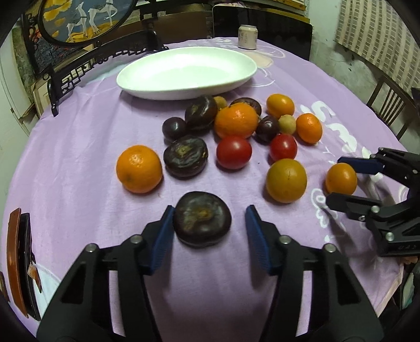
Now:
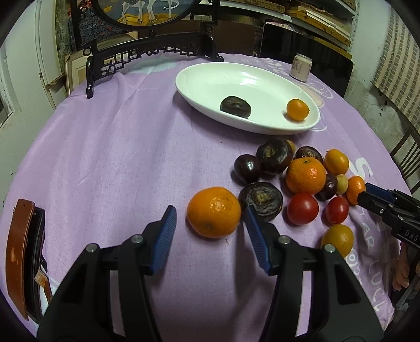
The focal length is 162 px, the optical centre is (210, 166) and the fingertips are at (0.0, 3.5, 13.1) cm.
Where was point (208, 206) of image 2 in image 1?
[127, 161]
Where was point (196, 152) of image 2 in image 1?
[134, 130]
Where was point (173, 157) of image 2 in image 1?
[115, 138]
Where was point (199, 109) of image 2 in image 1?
[136, 95]
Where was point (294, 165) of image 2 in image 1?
[218, 114]
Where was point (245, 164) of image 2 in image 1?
[170, 126]
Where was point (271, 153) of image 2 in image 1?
[195, 110]
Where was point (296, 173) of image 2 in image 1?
[220, 119]
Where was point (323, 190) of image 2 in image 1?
[259, 130]
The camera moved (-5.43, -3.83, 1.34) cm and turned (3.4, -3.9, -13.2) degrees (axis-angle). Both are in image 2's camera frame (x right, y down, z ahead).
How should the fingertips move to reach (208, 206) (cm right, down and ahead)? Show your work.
Same point in image 1: (127, 161)
Lens distortion: too large to triangulate
Depth: about 10.6 cm
Right of the camera = (x - centre x) * depth / focal length = (208 - 210) * 10.6 / 162 = -0.1 cm
Down from the camera = (y - centre y) * depth / focal length = (206 - 166) * 10.6 / 162 = 2.6 cm
From the fingertips = (right, down, depth) - fingertips = (-0.1, 2.6, 10.6) - (0.0, 3.5, 13.1) = (-0.1, -0.9, -2.5) cm
Between the fingers? maybe
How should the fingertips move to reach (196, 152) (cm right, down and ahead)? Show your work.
Same point in image 1: (134, 130)
Lens distortion: too large to triangulate
Depth: about 17.8 cm
Right of the camera = (x - centre x) * depth / focal length = (196 - 210) * 17.8 / 162 = -1.5 cm
Down from the camera = (y - centre y) * depth / focal length = (152 - 166) * 17.8 / 162 = -1.5 cm
From the fingertips = (right, down, depth) - fingertips = (-1.5, -1.5, 17.8) - (0.0, 3.5, 13.1) = (-1.5, -5.0, 4.7) cm
Between the fingers? no
